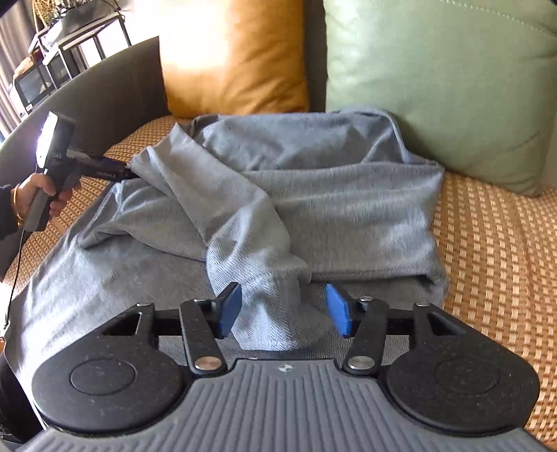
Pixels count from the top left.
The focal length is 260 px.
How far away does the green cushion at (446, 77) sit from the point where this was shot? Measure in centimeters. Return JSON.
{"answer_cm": 24.1}
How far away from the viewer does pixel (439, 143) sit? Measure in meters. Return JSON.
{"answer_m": 0.308}
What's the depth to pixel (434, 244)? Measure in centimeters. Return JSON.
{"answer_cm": 22.9}
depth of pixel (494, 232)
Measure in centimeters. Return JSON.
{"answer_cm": 24.2}
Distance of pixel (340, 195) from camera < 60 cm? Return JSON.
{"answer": true}
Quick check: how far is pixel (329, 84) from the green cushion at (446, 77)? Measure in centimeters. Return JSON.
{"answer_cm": 19.0}
